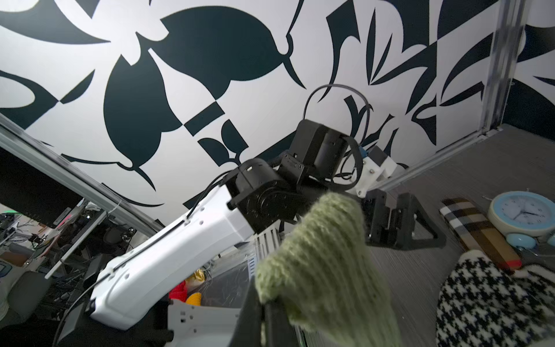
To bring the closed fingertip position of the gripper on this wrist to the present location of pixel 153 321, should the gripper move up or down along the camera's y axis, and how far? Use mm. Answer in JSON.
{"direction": "down", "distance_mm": 133}

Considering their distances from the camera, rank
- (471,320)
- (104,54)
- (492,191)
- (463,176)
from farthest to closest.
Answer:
(463,176) → (492,191) → (104,54) → (471,320)

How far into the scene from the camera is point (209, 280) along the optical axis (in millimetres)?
720

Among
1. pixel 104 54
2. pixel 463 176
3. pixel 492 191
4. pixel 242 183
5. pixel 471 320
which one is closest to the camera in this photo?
pixel 242 183

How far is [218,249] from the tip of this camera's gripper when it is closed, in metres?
0.152

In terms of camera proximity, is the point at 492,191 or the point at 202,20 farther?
the point at 492,191

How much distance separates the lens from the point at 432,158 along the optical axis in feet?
1.937

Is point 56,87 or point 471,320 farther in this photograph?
point 56,87

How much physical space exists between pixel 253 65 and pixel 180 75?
0.521 feet

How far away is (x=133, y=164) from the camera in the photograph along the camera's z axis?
1.722 ft

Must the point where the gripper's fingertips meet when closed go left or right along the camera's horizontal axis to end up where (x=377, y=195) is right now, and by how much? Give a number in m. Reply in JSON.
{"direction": "right", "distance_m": 0.146}

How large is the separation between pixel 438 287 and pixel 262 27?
0.610 metres

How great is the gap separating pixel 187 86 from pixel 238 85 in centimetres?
11.3

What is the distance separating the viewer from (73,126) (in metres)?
0.451

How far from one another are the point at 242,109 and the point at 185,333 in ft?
1.352

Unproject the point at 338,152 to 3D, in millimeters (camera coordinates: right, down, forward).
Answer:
(84, -25, 238)

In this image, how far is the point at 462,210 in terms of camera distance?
44.0 cm

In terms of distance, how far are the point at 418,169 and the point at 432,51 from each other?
11.69 inches

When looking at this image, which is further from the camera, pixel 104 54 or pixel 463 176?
pixel 463 176

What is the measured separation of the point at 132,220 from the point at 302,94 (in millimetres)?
607

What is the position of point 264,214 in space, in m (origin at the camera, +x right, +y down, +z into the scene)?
(-0.006, 0.042, 0.219)

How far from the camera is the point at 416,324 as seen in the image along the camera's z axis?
15.12 inches

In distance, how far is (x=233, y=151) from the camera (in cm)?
53.4

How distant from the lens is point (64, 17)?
0.346 m

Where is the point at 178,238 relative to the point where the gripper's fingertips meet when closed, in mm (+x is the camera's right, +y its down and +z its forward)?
(-102, 16, 120)

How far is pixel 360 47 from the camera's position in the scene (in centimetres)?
42.5

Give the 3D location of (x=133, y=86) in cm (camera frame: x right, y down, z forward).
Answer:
(-29.7, -17.6, 42.0)
